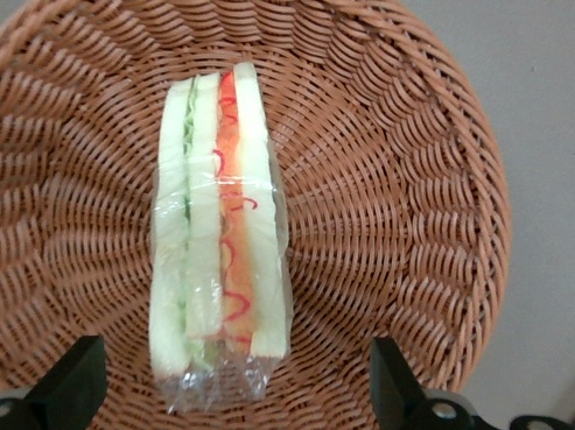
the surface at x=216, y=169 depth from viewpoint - 8 in
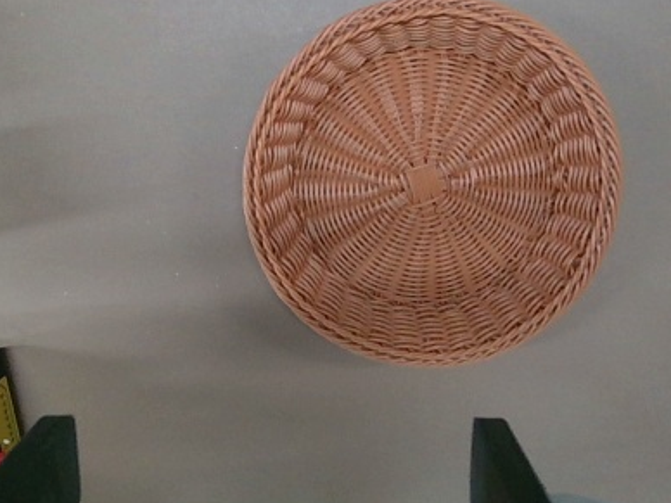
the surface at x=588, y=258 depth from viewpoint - 21 in
